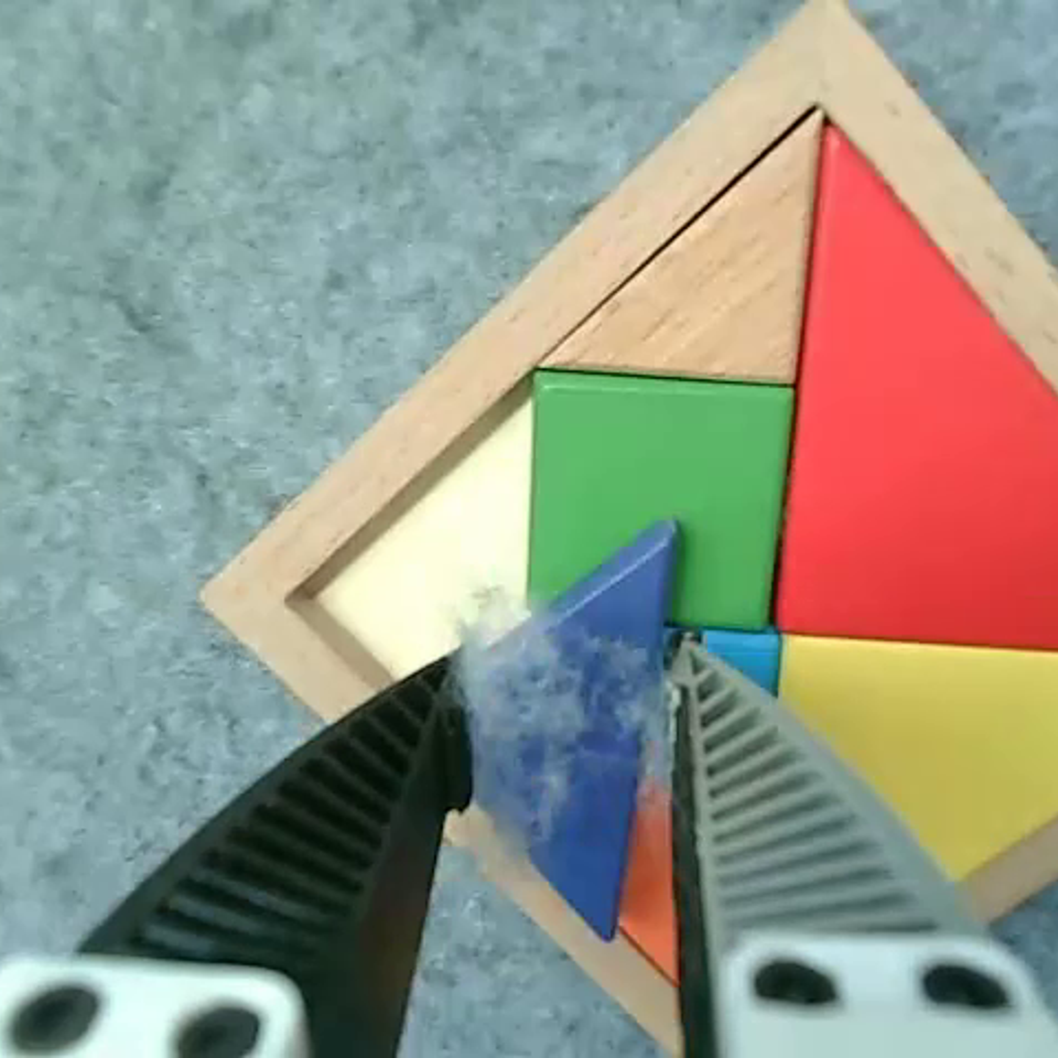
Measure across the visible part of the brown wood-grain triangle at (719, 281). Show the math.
True size ~ 2.3 cm
Edge pixels: (677, 236), (797, 367)
Size in pixels = sqrt((797 - 677)**2 + (367 - 236)**2) = 178 px
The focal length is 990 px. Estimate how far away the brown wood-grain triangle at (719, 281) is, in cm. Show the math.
Distance from the camera = focal length * true size / size in pixels = 990 * 2.3 / 178 = 12.8 cm
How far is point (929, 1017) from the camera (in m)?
0.07
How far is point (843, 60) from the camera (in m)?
0.12
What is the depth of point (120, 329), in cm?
14.8
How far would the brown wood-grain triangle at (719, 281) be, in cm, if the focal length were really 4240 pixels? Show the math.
Distance from the camera = focal length * true size / size in pixels = 4240 * 2.3 / 178 = 54.8 cm
